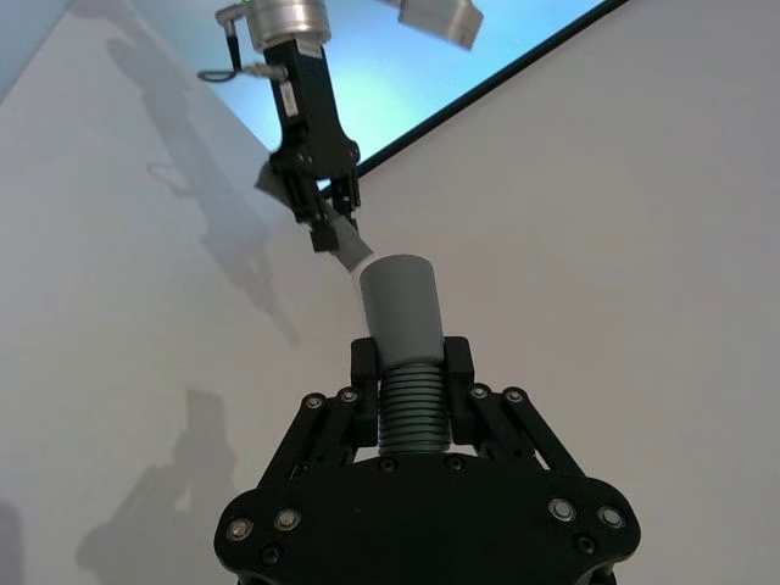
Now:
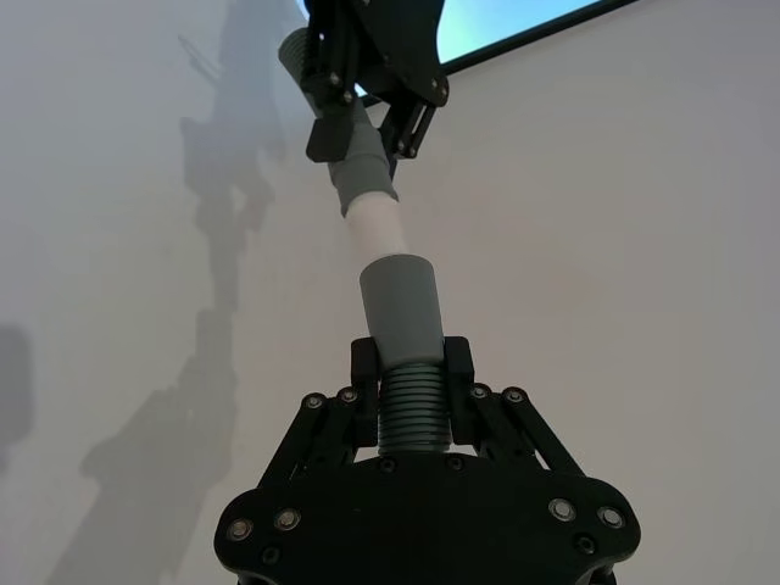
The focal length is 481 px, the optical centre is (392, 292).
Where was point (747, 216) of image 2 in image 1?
[682, 227]
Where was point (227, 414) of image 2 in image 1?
hidden
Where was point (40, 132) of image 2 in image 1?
[58, 322]
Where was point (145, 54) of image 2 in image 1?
[128, 224]
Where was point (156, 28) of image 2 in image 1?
[132, 199]
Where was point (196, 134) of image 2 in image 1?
[184, 281]
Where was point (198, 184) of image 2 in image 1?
[195, 325]
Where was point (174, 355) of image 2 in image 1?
[209, 491]
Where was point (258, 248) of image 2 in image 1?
[259, 367]
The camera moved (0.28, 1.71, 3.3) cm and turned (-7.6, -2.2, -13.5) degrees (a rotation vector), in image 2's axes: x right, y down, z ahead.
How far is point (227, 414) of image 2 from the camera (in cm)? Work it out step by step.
Same point in image 1: hidden, so can't triangulate
Depth by eye ≈ 27.1 cm
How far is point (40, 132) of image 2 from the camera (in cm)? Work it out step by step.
Same point in image 1: (58, 322)
Lens distortion: small
Without the rotation = (58, 322) rotated by (7.6, 2.2, 13.5) degrees = (91, 183)
Shift in x = 91 - 40 = 51 px
Pixels from centre = 91 - 392 = -301 px
Depth = (focal length * move right - pixels from centre * move ahead) / shift = (481 * 0.28 - (-301) * 3.3) / 51 = (134.68 - (-993.3)) / 51 = 1127.98 / 51 = 22.1 cm
